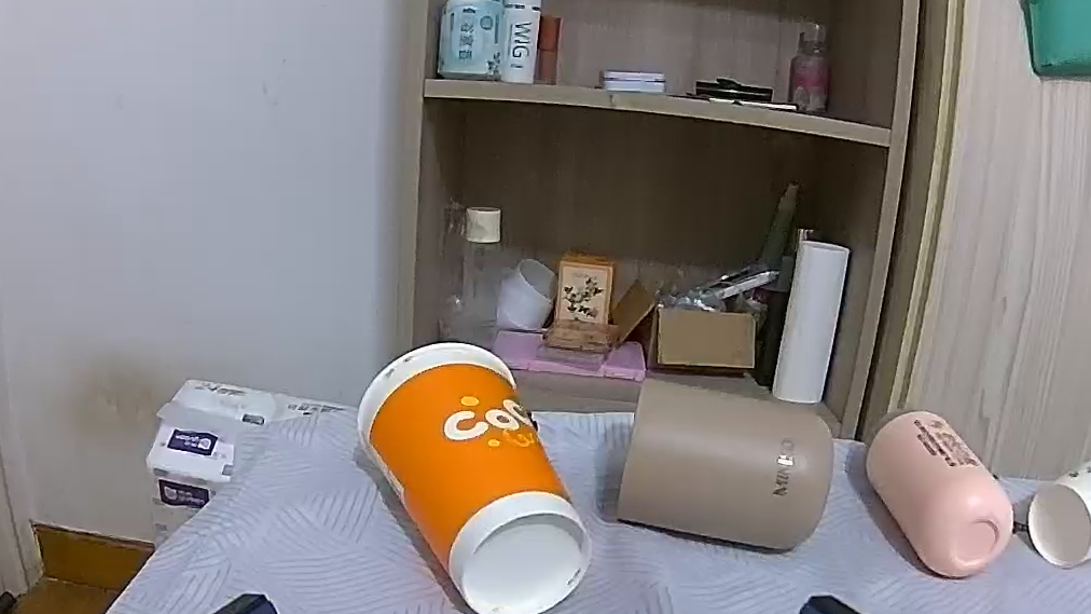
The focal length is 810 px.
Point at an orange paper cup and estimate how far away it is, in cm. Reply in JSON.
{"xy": [460, 477], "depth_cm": 35.2}
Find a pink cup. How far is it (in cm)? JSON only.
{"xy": [939, 492], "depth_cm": 39.3}
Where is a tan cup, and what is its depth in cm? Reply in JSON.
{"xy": [723, 465], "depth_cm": 39.2}
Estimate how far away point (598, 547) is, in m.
0.411
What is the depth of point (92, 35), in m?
1.047
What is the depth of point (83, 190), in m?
1.143
